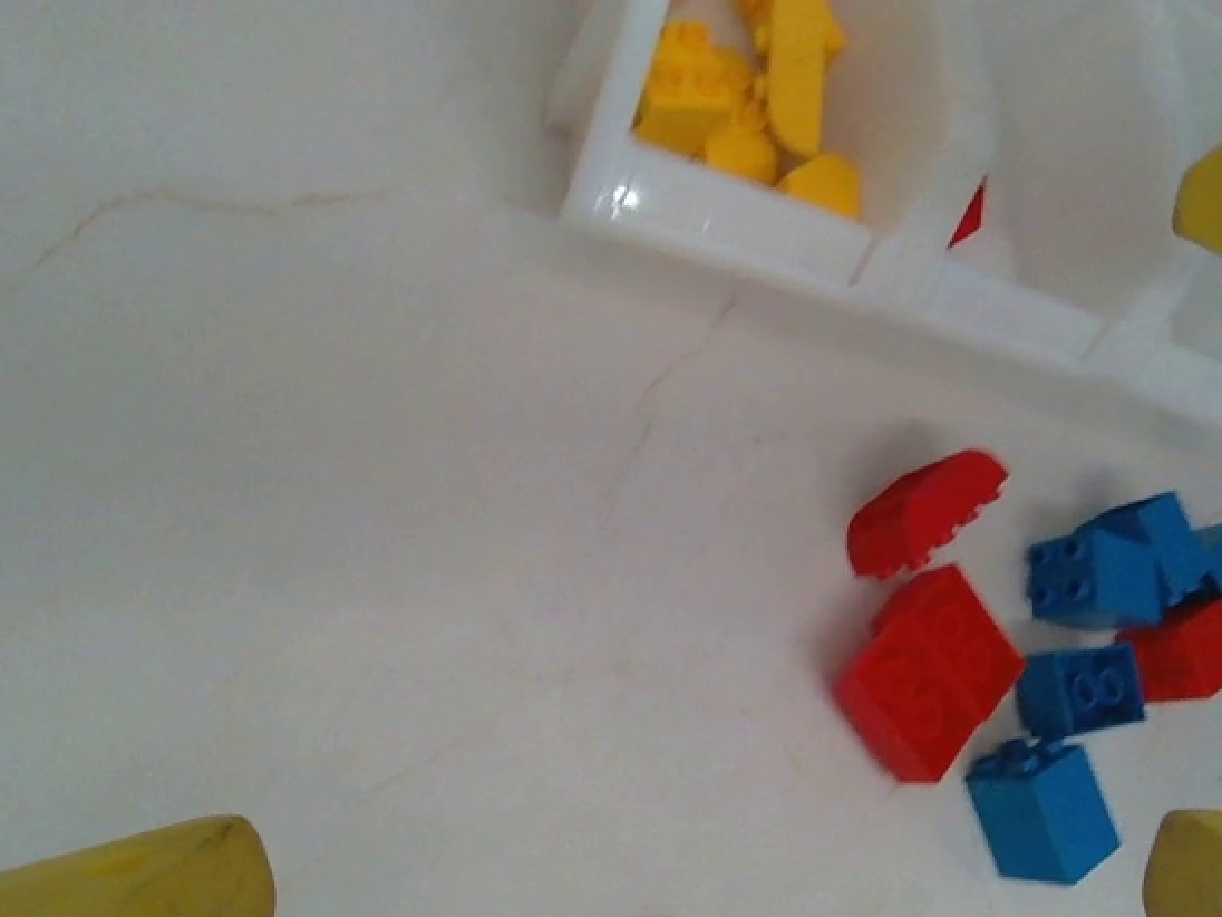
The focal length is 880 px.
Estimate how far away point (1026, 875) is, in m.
0.304
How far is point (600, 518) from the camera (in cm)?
27.3
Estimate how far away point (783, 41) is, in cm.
30.2
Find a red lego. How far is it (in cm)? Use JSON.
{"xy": [895, 534], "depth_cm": 29.8}
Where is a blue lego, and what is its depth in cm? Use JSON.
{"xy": [1038, 802], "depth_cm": 29.3}
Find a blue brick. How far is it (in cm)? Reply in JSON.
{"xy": [1087, 690], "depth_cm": 33.5}
